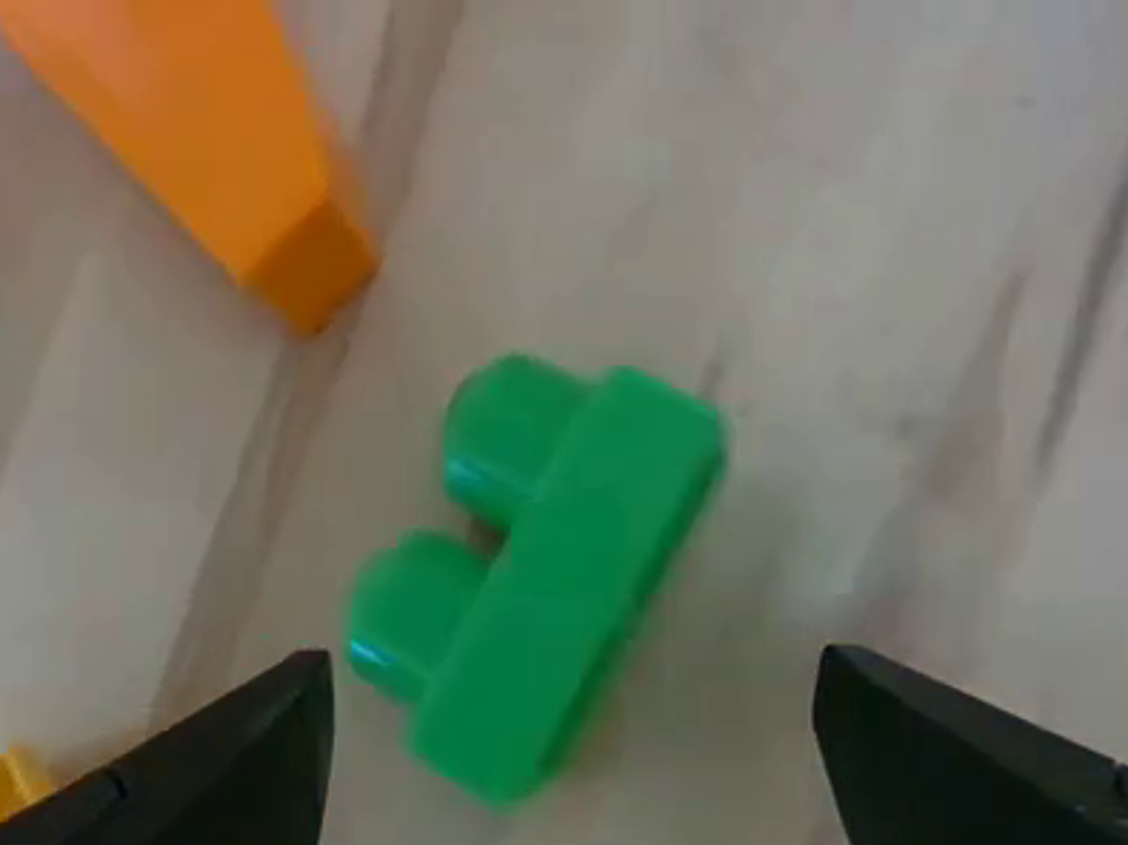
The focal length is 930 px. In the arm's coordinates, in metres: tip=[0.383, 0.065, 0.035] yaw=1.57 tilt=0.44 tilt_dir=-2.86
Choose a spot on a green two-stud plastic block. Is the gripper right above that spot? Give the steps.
Green two-stud plastic block: at (581, 458)
Where the gripper would land: (587, 671)
Offset right in the picture ≈ 0.000 m
Offset up in the picture ≈ 0.029 m
Picture right, in the arm's axes = (cos(yaw), sin(yaw)) = (cos(1.57), sin(1.57)) = (0.001, 1.000)
Picture up, in the arm's axes = (-sin(yaw), cos(yaw)) = (-1.000, 0.001)
Move = offset right × picture right + offset up × picture up = 0.000 × (0.001, 1.000) + 0.029 × (-1.000, 0.001) = (-0.029, 0.000) m
Target = tip + move = (0.383, 0.065) + (-0.029, 0.000) = (0.354, 0.065) m
Length of the move = √((-0.029)² + 0.000²) = 0.029 m
Lined up (within 0.02 m)? 0.029 ≥ 0.02, so no
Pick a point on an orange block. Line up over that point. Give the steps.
Orange block: at (175, 72)
Where the gripper would land: (587, 671)
Offset right in the picture ≈ -0.061 m
Offset up in the picture ≈ 0.089 m
Picture right, in the arm's axes = (cos(yaw), sin(yaw)) = (cos(1.57), sin(1.57)) = (0.001, 1.000)
Picture up, in the arm's axes = (-sin(yaw), cos(yaw)) = (-1.000, 0.001)
Move = offset right × picture right + offset up × picture up = -0.061 × (0.001, 1.000) + 0.089 × (-1.000, 0.001) = (-0.089, -0.061) m
Target = tip + move = (0.383, 0.065) + (-0.089, -0.061) = (0.294, 0.004) m
Length of the move = √((-0.089)² + (-0.061)²) = 0.108 m
Lined up before moving (within 0.02 m)? 0.108 ≥ 0.02, so no
